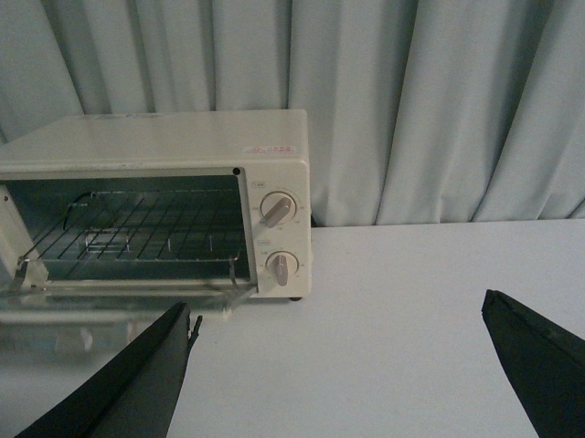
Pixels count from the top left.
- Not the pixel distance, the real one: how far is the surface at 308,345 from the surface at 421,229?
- 0.31 m
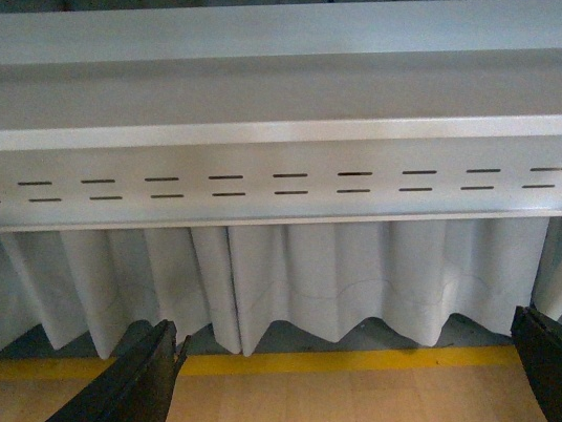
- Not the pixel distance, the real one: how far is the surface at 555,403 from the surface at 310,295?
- 0.64 m
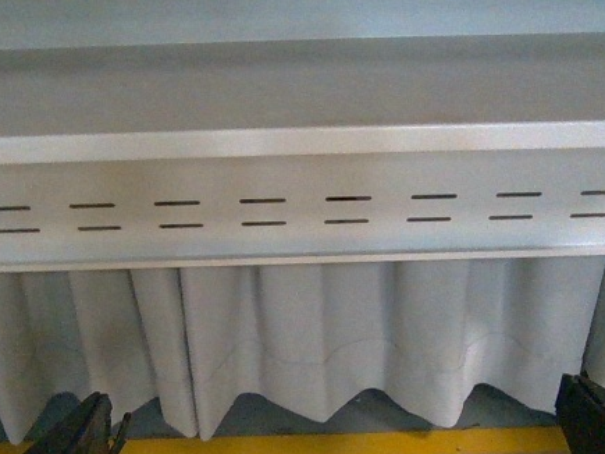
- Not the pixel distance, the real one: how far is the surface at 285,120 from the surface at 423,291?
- 0.38 m
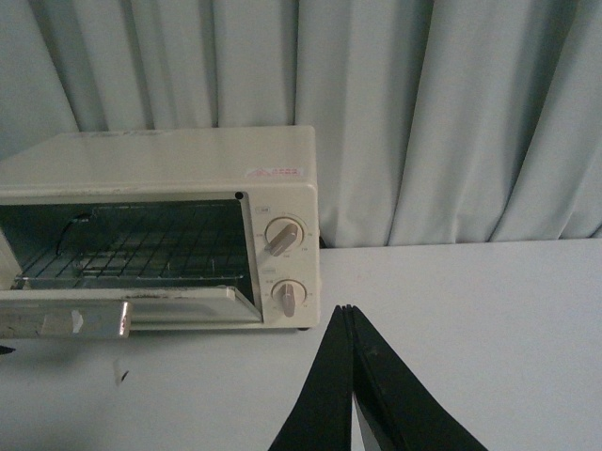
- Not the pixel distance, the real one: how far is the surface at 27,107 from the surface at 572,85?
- 0.68 m
